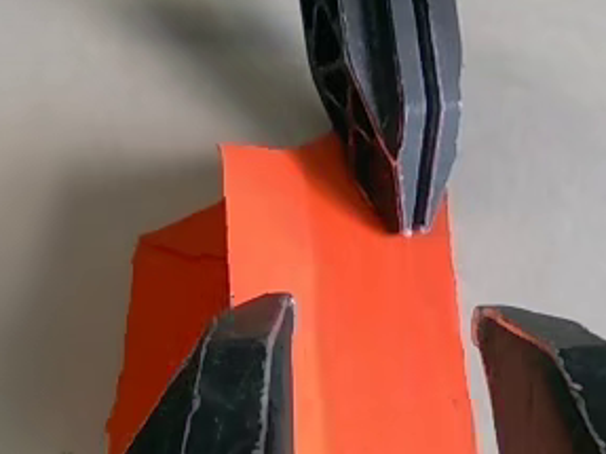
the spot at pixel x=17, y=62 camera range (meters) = 0.195
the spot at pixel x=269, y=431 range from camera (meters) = 0.070
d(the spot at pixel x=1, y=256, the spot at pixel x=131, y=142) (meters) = 0.042
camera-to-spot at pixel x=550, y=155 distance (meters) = 0.237
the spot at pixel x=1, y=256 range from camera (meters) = 0.166
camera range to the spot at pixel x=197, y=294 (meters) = 0.160
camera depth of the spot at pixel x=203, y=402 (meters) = 0.073
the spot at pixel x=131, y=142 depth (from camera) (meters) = 0.192
